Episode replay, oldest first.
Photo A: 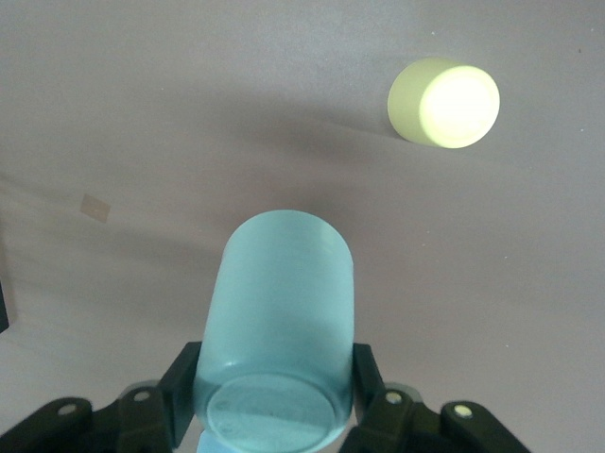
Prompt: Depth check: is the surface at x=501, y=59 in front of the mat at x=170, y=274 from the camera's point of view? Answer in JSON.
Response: {"estimate": true}

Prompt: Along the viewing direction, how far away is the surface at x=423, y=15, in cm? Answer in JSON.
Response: {"estimate_cm": 30.9}

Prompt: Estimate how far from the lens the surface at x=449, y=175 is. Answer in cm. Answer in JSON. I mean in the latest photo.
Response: {"estimate_cm": 35.9}

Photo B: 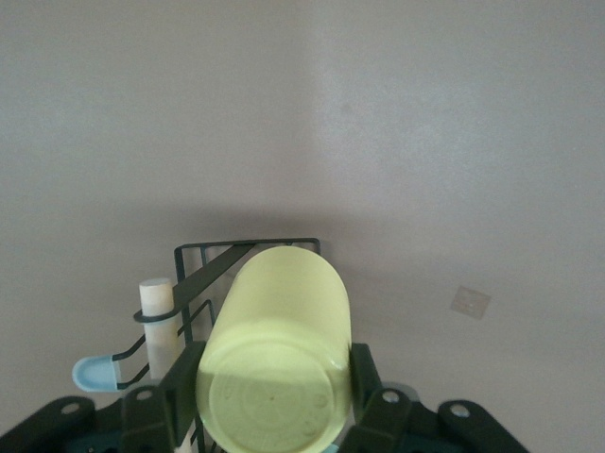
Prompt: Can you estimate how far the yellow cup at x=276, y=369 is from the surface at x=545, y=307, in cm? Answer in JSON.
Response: {"estimate_cm": 29.1}

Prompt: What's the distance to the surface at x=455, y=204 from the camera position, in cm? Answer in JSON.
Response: {"estimate_cm": 31.1}

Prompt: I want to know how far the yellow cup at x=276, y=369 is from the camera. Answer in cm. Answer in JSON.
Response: {"estimate_cm": 12.5}

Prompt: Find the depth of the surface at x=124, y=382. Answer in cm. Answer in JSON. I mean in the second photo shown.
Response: {"estimate_cm": 21.2}

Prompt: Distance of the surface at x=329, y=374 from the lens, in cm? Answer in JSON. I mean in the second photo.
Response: {"estimate_cm": 12.5}

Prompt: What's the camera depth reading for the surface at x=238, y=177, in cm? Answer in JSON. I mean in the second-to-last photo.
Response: {"estimate_cm": 36.9}

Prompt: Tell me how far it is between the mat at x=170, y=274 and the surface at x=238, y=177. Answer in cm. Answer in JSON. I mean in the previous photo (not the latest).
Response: {"estimate_cm": 14.2}

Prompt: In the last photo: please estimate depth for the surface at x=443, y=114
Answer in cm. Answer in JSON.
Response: {"estimate_cm": 30.1}

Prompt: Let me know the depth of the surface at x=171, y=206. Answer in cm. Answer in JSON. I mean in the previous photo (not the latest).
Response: {"estimate_cm": 38.5}

